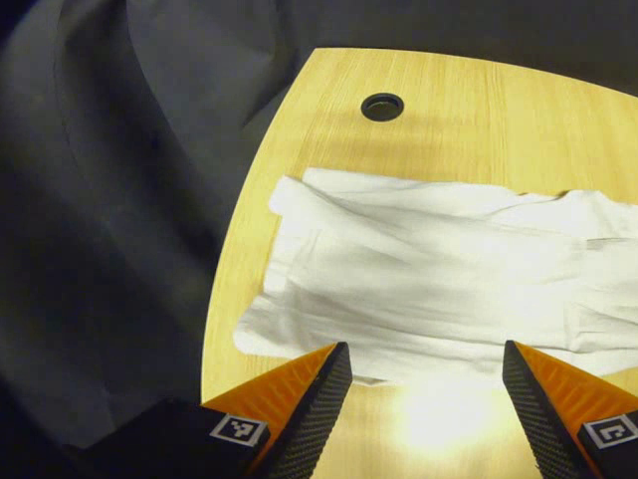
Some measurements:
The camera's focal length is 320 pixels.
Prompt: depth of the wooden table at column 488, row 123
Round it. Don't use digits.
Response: Thirty-three centimetres.

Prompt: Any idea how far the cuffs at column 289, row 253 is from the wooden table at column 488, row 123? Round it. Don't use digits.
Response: Thirty centimetres.

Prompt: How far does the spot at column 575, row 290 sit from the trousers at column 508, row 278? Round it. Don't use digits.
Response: Eight centimetres.

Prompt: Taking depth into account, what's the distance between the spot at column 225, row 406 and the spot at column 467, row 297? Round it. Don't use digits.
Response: Twenty-four centimetres.

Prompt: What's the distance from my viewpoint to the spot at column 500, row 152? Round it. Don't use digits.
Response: Thirty-two centimetres.

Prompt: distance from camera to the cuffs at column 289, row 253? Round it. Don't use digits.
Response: Thirty-one centimetres.

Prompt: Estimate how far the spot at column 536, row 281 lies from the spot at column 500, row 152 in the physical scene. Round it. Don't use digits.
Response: Eighteen centimetres.

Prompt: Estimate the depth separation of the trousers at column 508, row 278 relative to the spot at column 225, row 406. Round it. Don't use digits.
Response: Sixteen centimetres.

